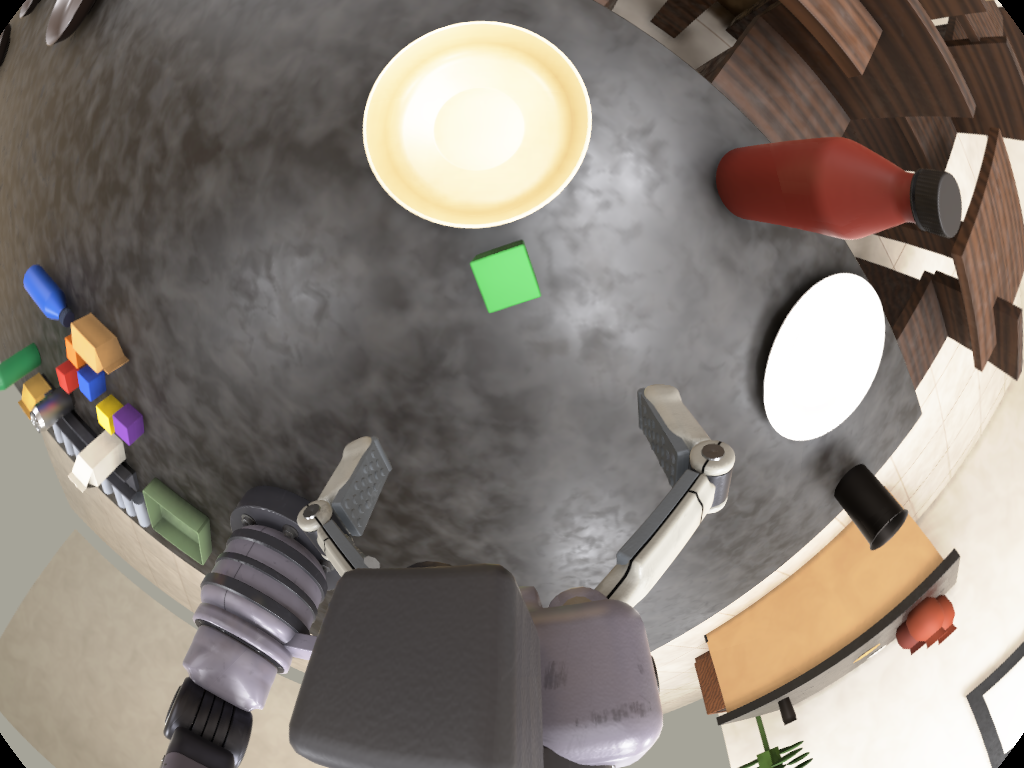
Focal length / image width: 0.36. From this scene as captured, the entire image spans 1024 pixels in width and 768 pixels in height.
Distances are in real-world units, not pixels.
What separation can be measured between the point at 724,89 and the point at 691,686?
5.83m

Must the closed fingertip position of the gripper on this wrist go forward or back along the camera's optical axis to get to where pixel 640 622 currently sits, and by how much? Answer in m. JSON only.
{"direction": "back", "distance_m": 0.082}

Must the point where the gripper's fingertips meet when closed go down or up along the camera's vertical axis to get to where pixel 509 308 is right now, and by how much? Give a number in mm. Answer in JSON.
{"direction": "up", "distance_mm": 84}

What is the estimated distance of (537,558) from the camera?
0.50 meters

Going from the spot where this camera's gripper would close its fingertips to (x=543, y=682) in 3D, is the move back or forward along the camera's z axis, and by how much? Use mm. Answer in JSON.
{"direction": "back", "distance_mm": 89}

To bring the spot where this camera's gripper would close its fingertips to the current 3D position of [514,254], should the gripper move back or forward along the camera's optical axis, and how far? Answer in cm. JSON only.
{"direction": "forward", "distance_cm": 14.0}

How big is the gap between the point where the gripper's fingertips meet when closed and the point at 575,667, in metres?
0.09

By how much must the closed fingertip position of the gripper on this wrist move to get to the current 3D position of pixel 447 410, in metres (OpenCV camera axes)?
(-0.065, 0.011, 0.255)

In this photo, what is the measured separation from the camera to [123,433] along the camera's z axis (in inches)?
14.61

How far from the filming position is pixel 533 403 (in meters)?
0.38

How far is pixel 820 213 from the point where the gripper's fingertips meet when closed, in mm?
229

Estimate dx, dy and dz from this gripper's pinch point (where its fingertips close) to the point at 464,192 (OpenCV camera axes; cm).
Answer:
(-3.6, -17.1, 14.6)

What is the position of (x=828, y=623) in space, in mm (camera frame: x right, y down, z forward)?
(2286, 1730, 1597)

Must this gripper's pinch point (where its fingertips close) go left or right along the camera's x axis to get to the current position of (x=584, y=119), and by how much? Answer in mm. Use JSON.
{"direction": "right", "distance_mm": 55}

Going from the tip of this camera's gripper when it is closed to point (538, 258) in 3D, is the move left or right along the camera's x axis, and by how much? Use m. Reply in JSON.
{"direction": "right", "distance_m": 0.025}

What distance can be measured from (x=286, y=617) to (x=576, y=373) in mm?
447

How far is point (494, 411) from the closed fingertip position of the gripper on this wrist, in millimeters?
255

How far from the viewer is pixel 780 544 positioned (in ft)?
1.67

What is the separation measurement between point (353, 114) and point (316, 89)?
0.172 ft

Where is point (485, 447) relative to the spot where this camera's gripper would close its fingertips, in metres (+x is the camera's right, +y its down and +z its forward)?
(-0.027, 0.053, 0.276)
